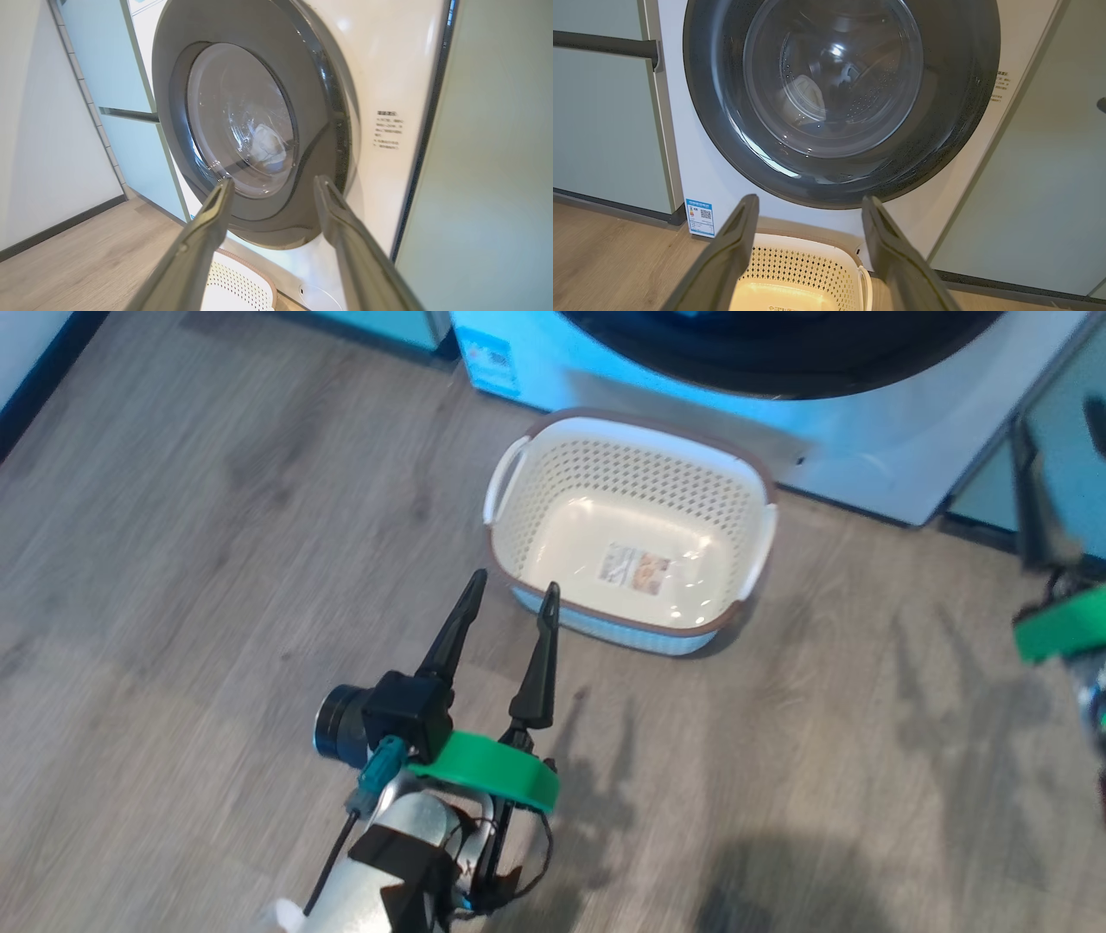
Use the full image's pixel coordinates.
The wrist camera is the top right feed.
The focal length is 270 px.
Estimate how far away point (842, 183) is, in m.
0.51
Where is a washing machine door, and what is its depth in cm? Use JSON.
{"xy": [951, 83], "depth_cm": 39.9}
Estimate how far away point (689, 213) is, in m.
0.68
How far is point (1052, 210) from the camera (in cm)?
52.3
